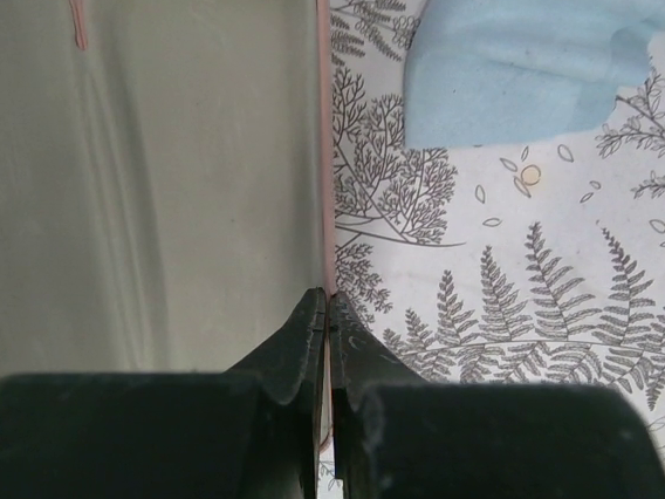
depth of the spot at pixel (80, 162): 6.1 in
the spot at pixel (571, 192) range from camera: 6.6 in
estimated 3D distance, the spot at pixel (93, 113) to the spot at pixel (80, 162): 0.7 in
